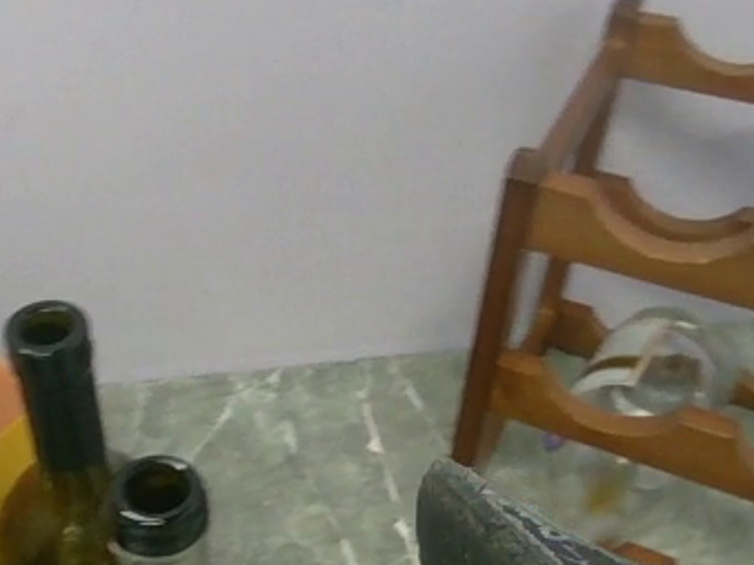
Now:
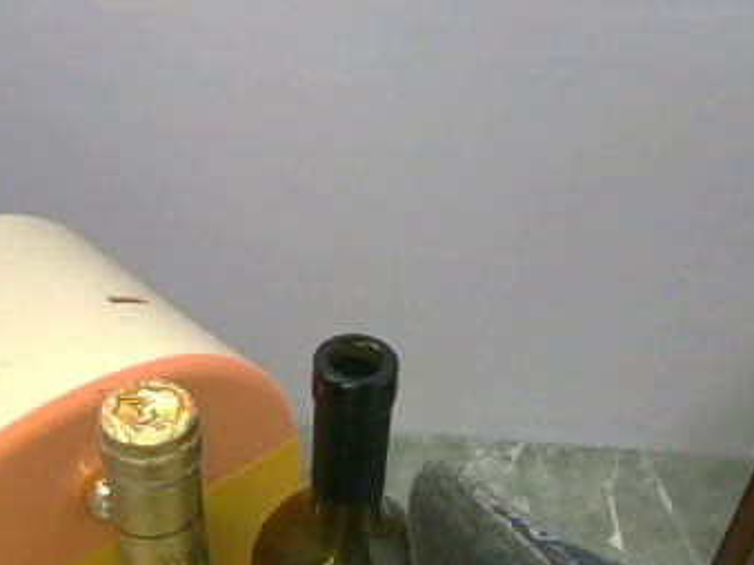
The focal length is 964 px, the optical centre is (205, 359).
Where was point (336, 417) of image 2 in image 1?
[40, 386]
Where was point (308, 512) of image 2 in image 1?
[40, 485]
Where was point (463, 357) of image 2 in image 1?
[209, 296]
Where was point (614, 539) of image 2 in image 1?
[373, 444]
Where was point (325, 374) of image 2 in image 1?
[18, 348]
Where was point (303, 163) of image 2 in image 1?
[12, 127]
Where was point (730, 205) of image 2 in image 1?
[423, 115]
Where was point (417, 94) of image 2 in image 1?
[111, 43]
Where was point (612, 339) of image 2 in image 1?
[342, 256]
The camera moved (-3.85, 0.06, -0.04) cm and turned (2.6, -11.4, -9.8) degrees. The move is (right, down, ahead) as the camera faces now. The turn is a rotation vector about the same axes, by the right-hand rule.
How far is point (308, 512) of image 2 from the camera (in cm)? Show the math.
Match in image 1: (40, 485)
Lens distortion: small
Corrected for the turn = (40, 485) rotated by (-2.6, 11.4, 9.8) degrees = (210, 514)
Disparity in x = 210 - 308 = -98 px
Pixels from centre = 210 - 205 = 5 px
Depth = (focal length * move right - pixels from centre * move ahead) / disparity = (964 * (-3.85) - 5 * (-0.04)) / (-98) = (-3711.4 - (-0.2)) / (-98) = -3711.2 / (-98) = 37.9 cm
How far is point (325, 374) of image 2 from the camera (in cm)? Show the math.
Match in image 1: (18, 348)
Lens distortion: small
Corrected for the turn = (18, 348) rotated by (-2.6, 11.4, 9.8) degrees = (212, 377)
Disparity in x = 212 - 325 = -113 px
Pixels from centre = 212 - 205 = 7 px
Depth = (focal length * move right - pixels from centre * move ahead) / disparity = (964 * (-3.85) - 7 * (-0.04)) / (-113) = (-3711.4 - (-0.28)) / (-113) = -3711.12 / (-113) = 32.8 cm
